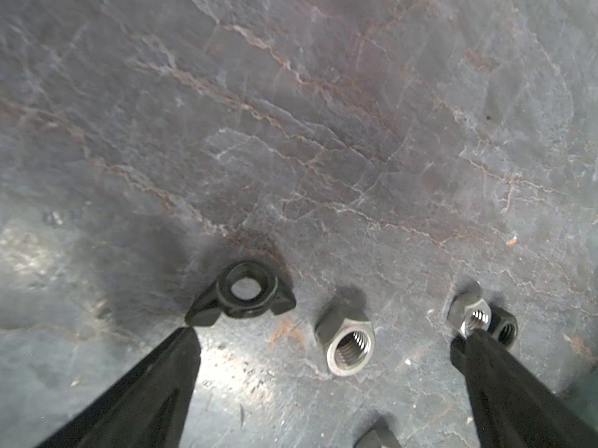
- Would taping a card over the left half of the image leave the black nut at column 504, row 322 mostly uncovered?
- yes
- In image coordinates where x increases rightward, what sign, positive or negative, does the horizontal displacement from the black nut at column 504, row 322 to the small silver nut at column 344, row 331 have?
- negative
